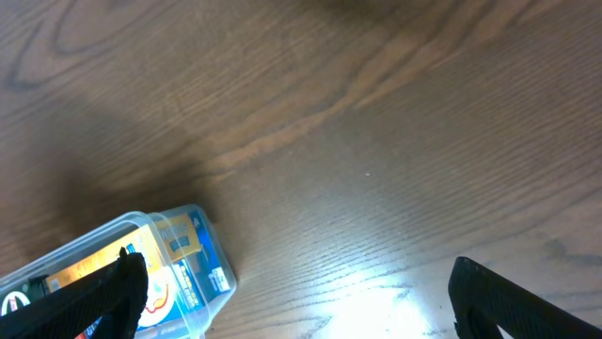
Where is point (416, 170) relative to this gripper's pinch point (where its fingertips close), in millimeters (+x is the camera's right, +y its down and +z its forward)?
(110, -32, 189)

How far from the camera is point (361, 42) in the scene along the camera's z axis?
28.5 cm

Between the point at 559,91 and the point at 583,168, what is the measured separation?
0.066 m

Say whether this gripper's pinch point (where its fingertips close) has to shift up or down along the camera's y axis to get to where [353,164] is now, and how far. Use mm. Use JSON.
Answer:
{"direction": "up", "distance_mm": 39}

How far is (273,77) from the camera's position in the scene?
310 mm

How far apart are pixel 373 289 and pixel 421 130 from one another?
163 mm

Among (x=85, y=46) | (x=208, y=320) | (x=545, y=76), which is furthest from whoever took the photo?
(x=85, y=46)

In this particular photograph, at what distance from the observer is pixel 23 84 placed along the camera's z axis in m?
0.395

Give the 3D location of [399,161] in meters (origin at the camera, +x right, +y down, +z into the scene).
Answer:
(0.095, -0.006, 0.287)

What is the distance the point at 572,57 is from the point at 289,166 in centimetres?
25.7

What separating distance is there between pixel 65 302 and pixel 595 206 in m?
0.350

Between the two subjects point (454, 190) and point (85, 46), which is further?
point (85, 46)

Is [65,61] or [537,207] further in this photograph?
[65,61]

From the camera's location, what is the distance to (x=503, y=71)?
25.8 cm

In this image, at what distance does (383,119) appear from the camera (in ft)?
0.941

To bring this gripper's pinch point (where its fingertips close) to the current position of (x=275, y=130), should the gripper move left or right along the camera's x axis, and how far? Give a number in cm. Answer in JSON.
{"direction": "left", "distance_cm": 2.4}

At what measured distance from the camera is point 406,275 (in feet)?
0.969

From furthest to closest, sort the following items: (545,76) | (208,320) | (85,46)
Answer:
(85,46), (208,320), (545,76)

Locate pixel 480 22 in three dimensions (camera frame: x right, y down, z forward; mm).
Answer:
(156, -125, 259)

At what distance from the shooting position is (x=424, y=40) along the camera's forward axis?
27.1cm

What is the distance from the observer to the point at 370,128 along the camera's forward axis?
11.44 inches

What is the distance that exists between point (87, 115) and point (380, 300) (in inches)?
15.86

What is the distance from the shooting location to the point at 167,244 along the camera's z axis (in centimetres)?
27.0

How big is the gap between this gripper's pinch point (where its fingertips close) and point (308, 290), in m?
0.247

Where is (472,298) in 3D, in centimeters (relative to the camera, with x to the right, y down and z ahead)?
(5.0, 3.7, 8.6)

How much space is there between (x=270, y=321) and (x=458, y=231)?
21.9 cm
